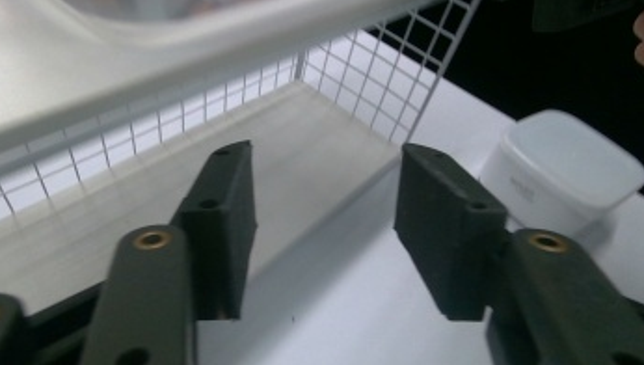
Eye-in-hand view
Between the surface at (602,237) and the surface at (445,92), which is further from where the shot was taken?
=> the surface at (445,92)
Compute the depth of the surface at (40,36) in camera coordinates.
=> about 12.2 cm
If I'm looking through this camera, how far away is the surface at (334,51)?
=> about 53.5 cm
Seen from the camera, which is farther off, the surface at (112,211) or the surface at (280,25)?
=> the surface at (112,211)
In this photo, does the surface at (103,306) lie less than 3 cm from the point the shot was taken from?
=> no
